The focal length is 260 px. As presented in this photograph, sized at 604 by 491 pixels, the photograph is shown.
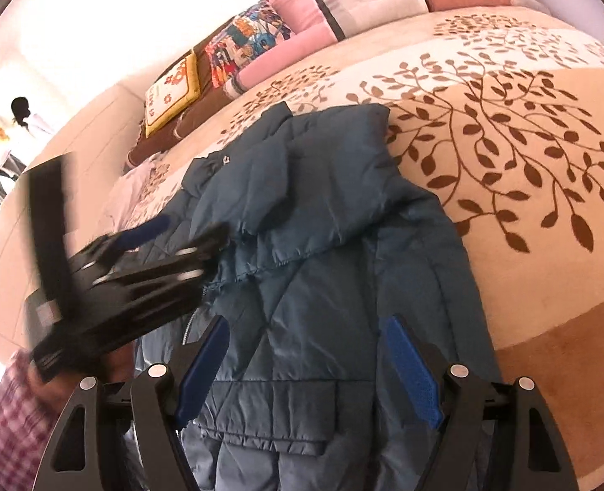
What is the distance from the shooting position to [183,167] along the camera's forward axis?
67.7 cm

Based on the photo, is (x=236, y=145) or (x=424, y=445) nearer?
(x=424, y=445)

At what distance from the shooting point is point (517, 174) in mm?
169

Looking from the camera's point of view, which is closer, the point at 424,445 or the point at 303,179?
the point at 424,445

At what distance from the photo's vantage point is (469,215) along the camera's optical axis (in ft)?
0.602

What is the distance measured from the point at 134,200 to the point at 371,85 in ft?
2.968

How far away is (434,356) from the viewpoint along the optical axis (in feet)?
0.246

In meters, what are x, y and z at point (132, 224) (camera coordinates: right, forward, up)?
(-0.568, 0.723, 0.076)

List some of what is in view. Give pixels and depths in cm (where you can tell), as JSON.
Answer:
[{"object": "leaf-patterned bedspread", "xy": [537, 215]}, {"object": "teal quilted puffer jacket", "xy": [308, 252], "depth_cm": 21.9}]

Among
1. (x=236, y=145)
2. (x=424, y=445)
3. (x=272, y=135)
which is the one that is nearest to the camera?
(x=424, y=445)

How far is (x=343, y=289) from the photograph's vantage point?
184 millimetres

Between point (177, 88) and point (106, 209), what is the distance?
0.624 meters

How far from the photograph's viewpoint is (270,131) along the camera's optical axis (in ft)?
1.242

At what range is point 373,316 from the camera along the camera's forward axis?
0.161 m

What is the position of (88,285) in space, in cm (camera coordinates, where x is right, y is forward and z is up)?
(-10.9, 9.6, -1.9)

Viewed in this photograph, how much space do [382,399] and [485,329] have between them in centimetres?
7.6

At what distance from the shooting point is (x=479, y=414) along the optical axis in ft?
0.150

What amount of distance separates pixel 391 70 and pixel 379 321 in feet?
1.433
